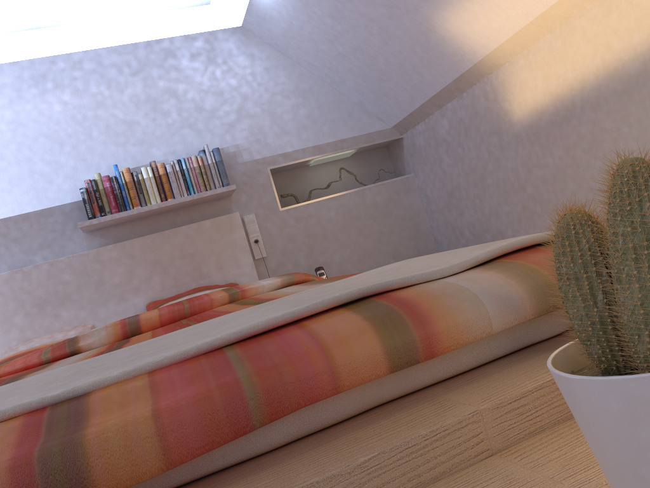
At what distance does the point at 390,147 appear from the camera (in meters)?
4.25

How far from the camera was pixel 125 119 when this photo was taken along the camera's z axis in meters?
3.49

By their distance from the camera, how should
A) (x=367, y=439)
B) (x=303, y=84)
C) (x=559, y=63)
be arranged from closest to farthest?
(x=367, y=439) < (x=559, y=63) < (x=303, y=84)

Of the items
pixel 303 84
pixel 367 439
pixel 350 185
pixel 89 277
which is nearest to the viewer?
pixel 367 439

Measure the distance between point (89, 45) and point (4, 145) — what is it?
31.4 inches

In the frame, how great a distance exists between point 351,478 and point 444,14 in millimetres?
2616

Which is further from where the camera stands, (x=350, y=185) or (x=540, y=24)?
(x=350, y=185)

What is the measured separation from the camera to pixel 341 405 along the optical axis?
2.34 feet

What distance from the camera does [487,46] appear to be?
2.80 meters

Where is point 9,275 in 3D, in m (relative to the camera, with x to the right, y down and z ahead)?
(-1.75, 0.17, 3.13)

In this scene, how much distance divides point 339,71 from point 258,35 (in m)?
0.62

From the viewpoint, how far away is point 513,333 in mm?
801

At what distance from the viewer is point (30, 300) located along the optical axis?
3.14m

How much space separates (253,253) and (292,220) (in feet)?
1.14

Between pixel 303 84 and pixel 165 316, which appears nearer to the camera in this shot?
pixel 165 316

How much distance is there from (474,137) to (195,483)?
2920mm

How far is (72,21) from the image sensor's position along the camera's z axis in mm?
3438

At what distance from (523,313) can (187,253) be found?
113 inches

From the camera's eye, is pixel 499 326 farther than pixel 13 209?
No

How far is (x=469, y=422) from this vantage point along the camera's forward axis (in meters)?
0.62

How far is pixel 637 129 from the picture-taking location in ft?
7.36

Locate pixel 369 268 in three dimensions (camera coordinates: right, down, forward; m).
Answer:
(0.30, 0.17, 3.85)

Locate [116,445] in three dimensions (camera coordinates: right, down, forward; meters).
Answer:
(-0.22, 0.21, 0.59)
